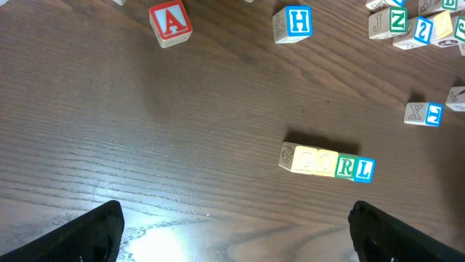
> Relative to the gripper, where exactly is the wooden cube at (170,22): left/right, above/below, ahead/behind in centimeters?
The wooden cube at (170,22) is 5.5cm to the left, 6.8cm up and 15.4cm forward.
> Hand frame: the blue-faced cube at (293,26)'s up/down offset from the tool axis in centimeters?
About 6.3cm up.
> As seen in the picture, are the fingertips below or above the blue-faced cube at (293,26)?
The fingertips appear below the blue-faced cube at (293,26) in the picture.
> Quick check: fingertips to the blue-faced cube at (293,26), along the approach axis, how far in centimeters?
About 19.3cm.
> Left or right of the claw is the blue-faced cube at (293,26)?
The blue-faced cube at (293,26)? right.
